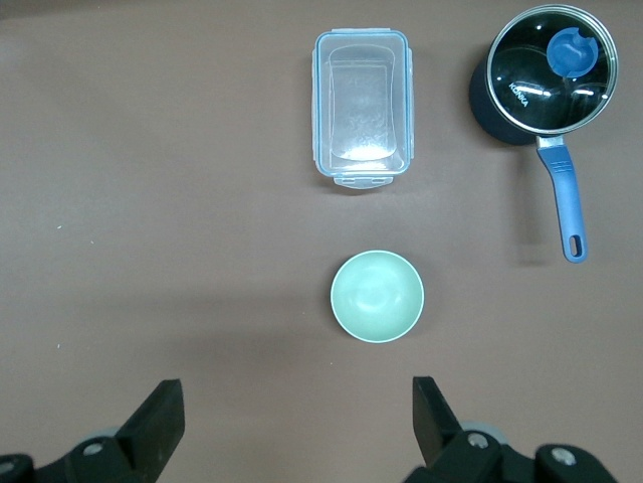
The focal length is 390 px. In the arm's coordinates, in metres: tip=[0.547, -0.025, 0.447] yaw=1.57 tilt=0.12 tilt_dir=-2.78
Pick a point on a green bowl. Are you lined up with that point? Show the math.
Green bowl: at (378, 297)
Spot straight below the gripper: (327, 279)
Gap right in the image ≈ 0.078 m
Gap up in the image ≈ -0.026 m
Image right, in the arm's axes = (cos(yaw), sin(yaw)) = (cos(1.57), sin(1.57)) = (0.001, 1.000)
Image up, in the arm's axes = (-sin(yaw), cos(yaw)) = (-1.000, 0.001)
Move = gap right · image right + gap up · image up = 0.078 · (0.001, 1.000) + (-0.026) · (-1.000, 0.001) = (0.026, 0.078) m
New position = tip + move = (0.547, -0.025) + (0.026, 0.078) = (0.573, 0.053) m
Length of the move = √(0.026² + 0.078²) = 0.082 m
Lined up (within 0.02 m)? 0.082 ≥ 0.02, so no
